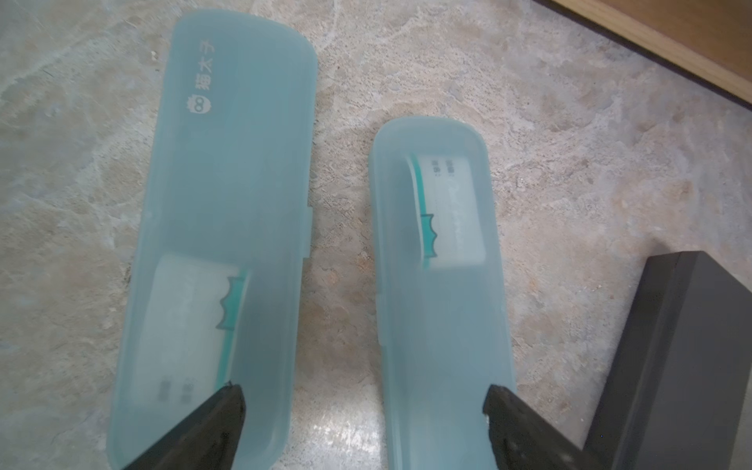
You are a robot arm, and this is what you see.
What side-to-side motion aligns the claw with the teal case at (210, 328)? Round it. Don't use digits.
Left: seven centimetres.
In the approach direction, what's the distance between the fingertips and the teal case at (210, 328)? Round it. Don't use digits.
Three centimetres.
